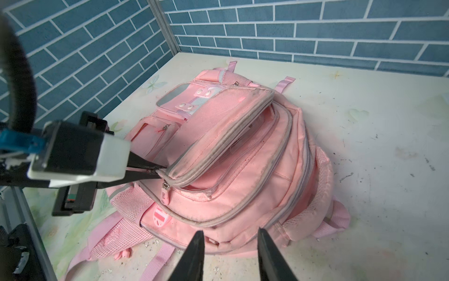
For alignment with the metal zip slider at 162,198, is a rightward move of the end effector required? No.
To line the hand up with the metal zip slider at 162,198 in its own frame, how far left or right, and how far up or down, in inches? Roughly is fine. Left 4 inches, down 3 inches.
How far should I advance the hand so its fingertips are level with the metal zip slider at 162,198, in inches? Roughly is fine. About 4 inches.
